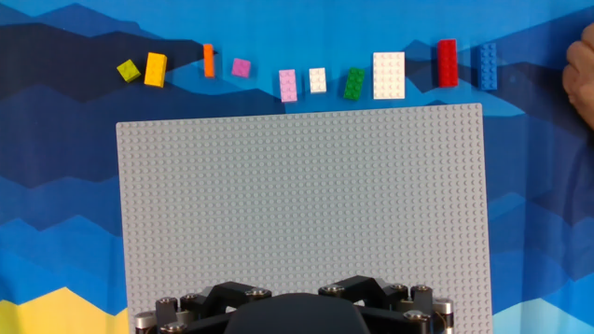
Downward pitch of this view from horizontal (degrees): 89
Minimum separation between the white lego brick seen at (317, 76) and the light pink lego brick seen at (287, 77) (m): 0.014
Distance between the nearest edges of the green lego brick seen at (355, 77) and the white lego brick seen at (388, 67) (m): 0.012
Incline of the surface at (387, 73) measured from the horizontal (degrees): 1
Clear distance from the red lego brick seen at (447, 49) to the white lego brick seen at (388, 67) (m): 0.034
